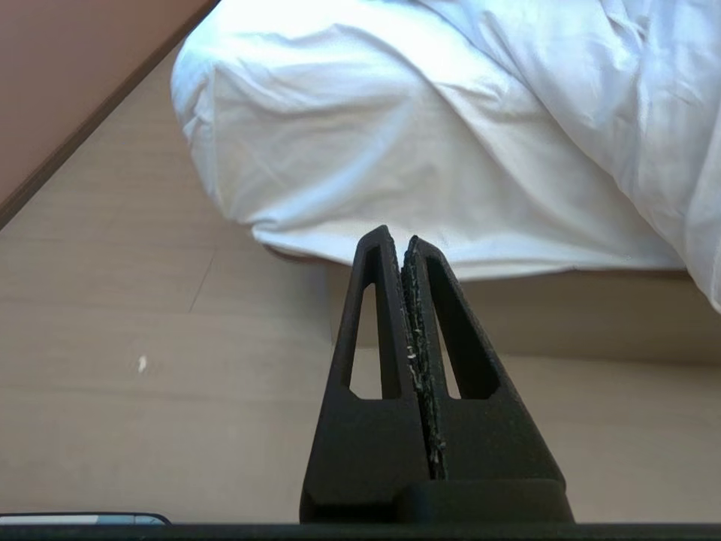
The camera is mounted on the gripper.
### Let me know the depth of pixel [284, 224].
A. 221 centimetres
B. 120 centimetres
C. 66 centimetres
C

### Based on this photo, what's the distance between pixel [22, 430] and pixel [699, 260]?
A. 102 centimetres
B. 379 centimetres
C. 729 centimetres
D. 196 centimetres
A

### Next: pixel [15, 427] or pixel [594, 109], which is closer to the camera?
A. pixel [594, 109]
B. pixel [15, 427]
A

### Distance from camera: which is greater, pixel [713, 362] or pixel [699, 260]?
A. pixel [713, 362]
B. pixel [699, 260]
A

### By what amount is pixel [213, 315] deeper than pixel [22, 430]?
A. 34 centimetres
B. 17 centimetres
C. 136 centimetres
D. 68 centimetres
B

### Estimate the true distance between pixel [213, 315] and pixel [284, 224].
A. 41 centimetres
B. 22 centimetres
A

